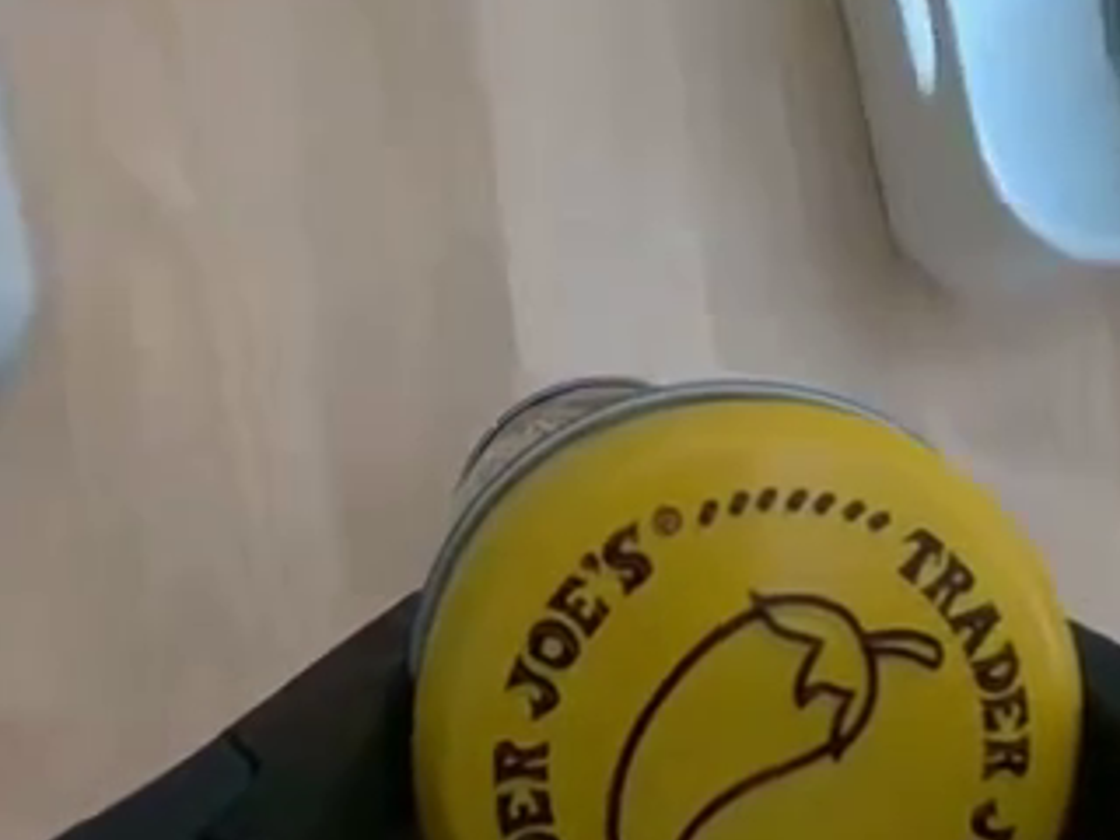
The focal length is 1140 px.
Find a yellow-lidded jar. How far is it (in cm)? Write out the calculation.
Pixel: (754, 698)
Edge pixels: (418, 724), (1076, 724)
Size in pixels = 1076 − 418 = 658 px
True size ≈ 4.6 cm
Distance = focal length × true size / size in pixels = 1140 × 4.6 / 658 = 8.0 cm
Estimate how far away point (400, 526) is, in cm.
26.6
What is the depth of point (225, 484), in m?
0.27
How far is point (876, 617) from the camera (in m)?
0.08
